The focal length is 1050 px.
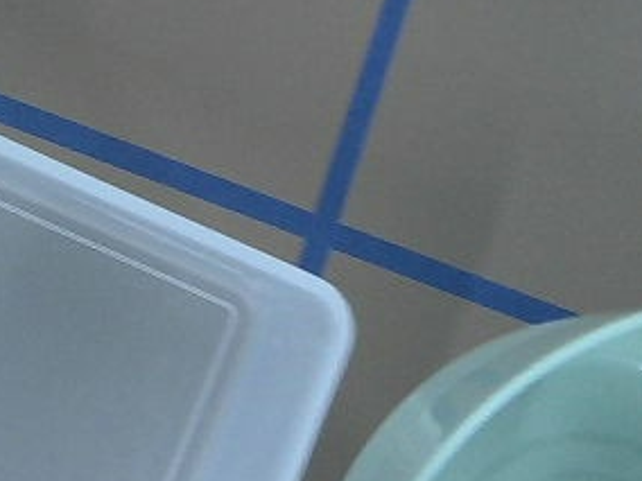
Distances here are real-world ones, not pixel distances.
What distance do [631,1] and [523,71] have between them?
5.6 centimetres

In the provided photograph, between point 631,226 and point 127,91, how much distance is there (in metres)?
0.206

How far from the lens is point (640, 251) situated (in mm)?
431

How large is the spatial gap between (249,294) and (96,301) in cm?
5.7

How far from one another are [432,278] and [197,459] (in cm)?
11.1

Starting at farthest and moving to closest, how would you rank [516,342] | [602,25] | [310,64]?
[602,25] > [310,64] > [516,342]

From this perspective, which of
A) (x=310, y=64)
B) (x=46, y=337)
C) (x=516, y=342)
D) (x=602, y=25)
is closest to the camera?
(x=516, y=342)

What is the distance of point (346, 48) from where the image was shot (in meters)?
0.404

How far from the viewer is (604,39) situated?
1.408 ft

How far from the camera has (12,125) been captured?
14.73 inches

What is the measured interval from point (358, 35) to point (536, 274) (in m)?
0.116

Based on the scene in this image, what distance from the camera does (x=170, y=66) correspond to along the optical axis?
38.8 cm

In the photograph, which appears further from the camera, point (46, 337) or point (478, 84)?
point (478, 84)

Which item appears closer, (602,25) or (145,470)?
(145,470)

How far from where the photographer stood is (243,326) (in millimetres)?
394

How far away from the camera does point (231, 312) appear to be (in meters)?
0.393

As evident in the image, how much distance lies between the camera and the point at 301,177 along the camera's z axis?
1.311 ft

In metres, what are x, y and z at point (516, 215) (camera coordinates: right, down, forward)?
(0.076, -0.010, 0.419)

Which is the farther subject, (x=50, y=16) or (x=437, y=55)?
(x=437, y=55)

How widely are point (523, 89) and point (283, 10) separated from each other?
0.101m

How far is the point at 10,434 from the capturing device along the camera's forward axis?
0.374 m

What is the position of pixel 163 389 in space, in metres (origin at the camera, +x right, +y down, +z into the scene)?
(-0.057, 0.054, 0.386)

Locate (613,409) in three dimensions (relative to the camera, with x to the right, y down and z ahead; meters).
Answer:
(0.060, 0.034, 0.226)
